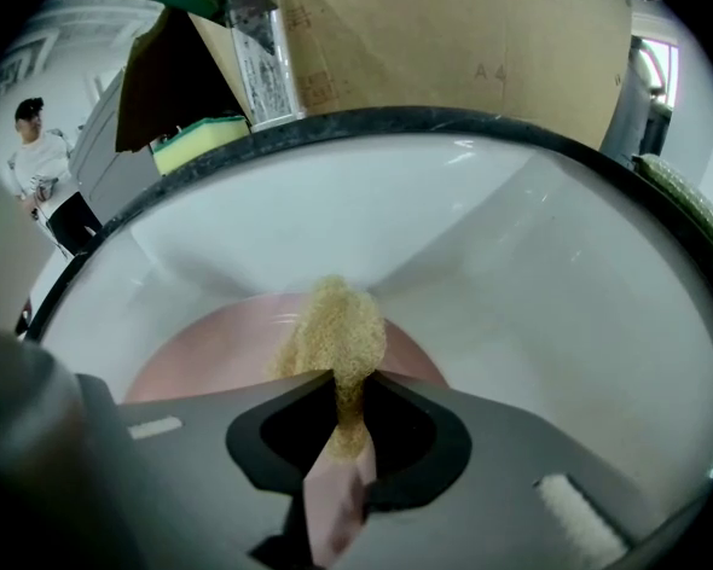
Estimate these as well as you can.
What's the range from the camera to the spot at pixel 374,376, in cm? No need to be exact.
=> 10 centimeters
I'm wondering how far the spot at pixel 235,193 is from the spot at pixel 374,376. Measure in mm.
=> 154 millimeters
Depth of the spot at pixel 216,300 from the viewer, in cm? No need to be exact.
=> 18 centimeters
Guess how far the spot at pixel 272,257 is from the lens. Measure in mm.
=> 148 millimeters
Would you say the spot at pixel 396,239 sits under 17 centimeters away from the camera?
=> yes
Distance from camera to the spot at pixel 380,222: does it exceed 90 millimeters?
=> yes
